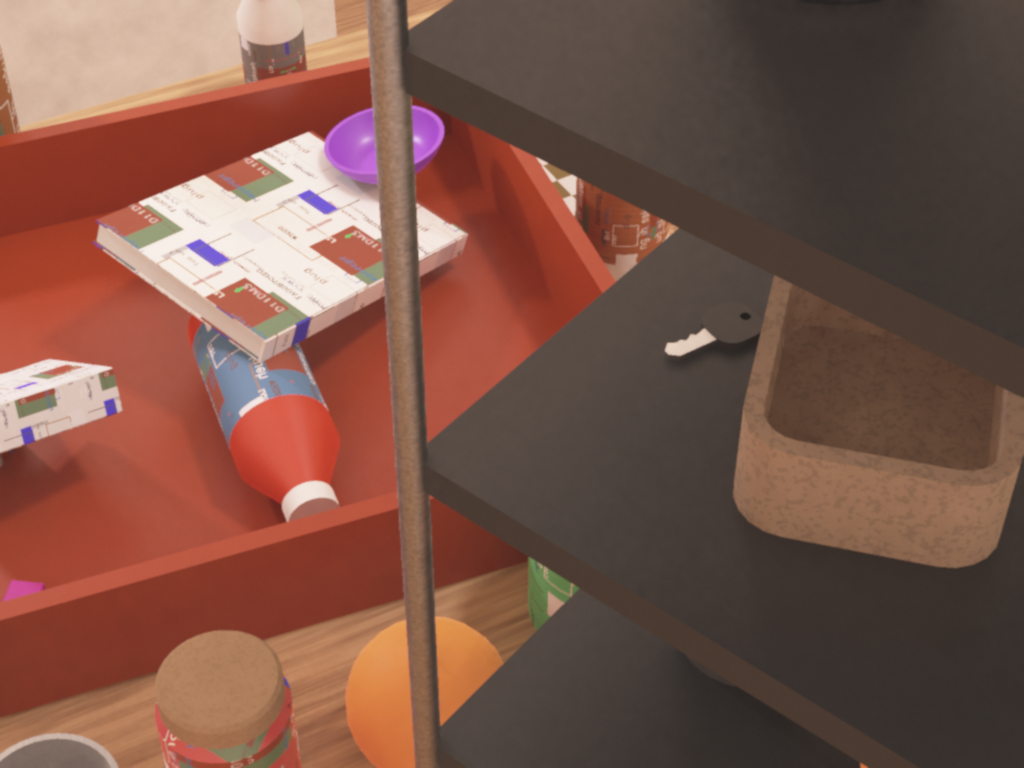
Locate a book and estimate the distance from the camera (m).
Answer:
[268,245], 1.115 m

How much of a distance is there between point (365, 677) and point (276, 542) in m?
0.093

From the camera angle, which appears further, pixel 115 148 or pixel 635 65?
pixel 115 148

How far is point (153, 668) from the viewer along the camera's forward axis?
974 mm

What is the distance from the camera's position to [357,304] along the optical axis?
3.650ft

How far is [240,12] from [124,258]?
0.273 m

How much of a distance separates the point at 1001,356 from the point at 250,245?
745mm

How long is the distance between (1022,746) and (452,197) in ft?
2.578

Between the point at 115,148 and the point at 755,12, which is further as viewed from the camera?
the point at 115,148

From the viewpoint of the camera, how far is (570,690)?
2.463ft

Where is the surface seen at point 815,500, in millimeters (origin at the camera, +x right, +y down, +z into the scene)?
(96, 37, 577)

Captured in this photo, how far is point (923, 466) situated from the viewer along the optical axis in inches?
22.11

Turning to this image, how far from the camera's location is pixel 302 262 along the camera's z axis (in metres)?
1.111

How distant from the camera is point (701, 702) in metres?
0.747

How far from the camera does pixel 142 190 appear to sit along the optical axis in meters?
1.246

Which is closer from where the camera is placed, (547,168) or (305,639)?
(305,639)

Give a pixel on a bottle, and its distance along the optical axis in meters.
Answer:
(271, 421), 1.022 meters

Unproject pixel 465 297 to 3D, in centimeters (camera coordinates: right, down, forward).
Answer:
(-3.0, -5.6, 118.6)

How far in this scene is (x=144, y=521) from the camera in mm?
1048
